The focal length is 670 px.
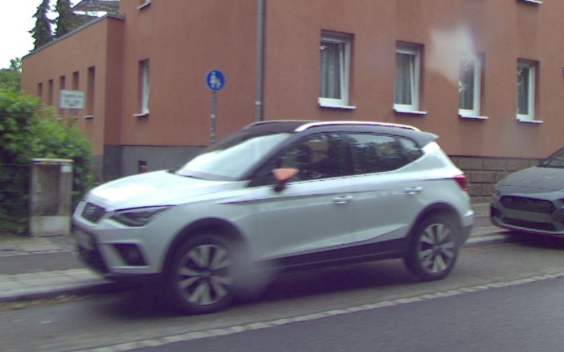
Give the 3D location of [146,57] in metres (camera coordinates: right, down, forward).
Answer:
(-3.70, -3.11, 17.84)

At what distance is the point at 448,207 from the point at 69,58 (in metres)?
18.7

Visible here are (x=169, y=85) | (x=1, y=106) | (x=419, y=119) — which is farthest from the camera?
(x=169, y=85)

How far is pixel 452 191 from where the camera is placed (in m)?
6.93

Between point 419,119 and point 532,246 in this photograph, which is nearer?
point 532,246

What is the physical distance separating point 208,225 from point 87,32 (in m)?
16.8

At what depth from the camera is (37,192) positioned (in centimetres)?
1033

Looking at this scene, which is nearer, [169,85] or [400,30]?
[400,30]

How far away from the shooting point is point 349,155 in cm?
614

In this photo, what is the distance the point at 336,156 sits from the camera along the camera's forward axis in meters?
6.08

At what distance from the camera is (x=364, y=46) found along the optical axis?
46.3ft

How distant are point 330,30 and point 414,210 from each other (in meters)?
7.75

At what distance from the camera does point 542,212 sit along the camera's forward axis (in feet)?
30.2

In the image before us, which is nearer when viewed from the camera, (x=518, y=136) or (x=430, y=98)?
(x=430, y=98)

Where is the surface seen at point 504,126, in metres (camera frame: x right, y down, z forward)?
(5.45, -1.19, 16.53)

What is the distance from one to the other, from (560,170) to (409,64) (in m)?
6.36

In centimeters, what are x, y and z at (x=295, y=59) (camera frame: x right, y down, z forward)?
(27, -223, 1312)

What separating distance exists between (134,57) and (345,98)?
753 centimetres

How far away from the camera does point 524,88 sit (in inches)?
680

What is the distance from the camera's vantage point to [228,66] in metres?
13.9

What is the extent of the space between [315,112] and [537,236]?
5.24m

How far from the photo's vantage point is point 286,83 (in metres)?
13.0

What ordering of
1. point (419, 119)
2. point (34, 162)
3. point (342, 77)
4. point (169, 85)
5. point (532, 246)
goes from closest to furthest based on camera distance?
point (532, 246), point (34, 162), point (342, 77), point (419, 119), point (169, 85)
